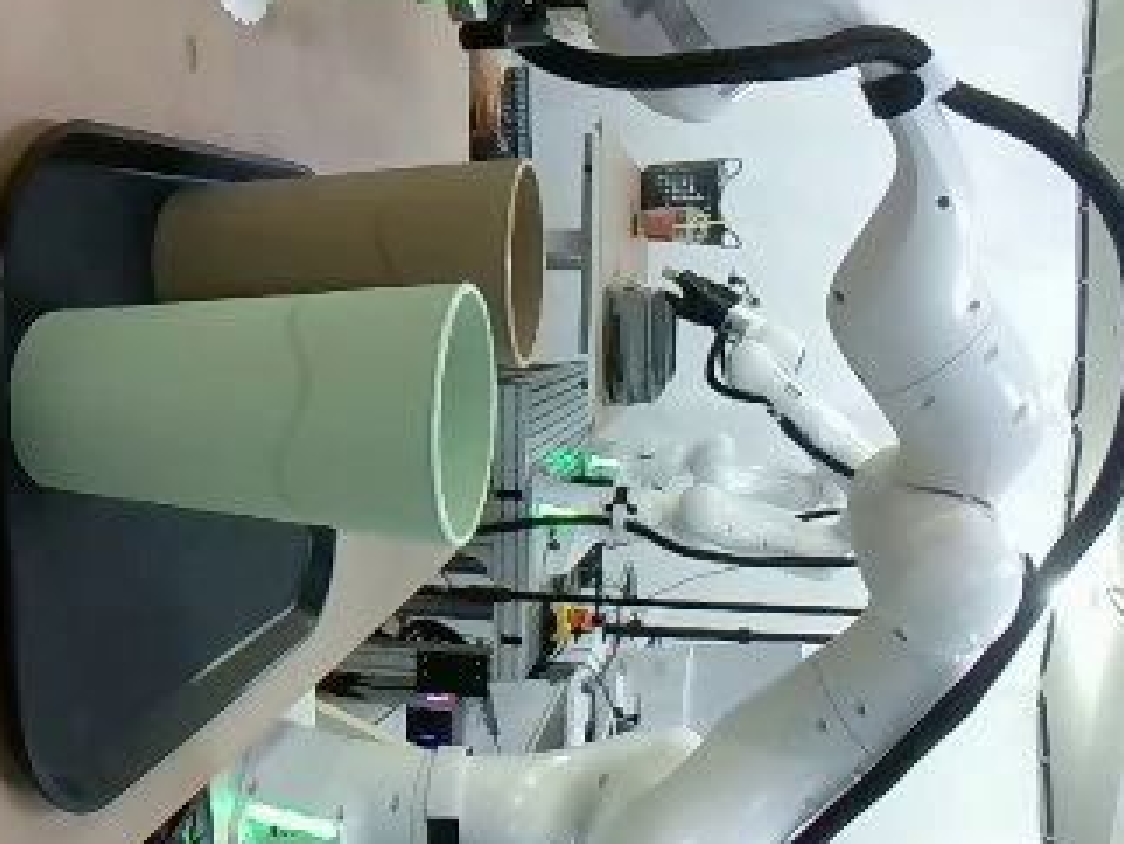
Looking at this picture, how long is the pale green tapered matte tumbler at (337,411)?
A) 29.2 cm B) 16.3 cm C) 52.4 cm D) 94.0 cm
B)
How wide must the gripper open to fit around the pale green tapered matte tumbler at (337,411)?
A) 6.8 cm B) 11.7 cm C) 20.1 cm D) 34.6 cm
A)
What depth does the camera see the pale green tapered matte tumbler at (337,411) at?
A) 17.7 cm B) 161.4 cm C) 37.0 cm D) 77.3 cm
C)
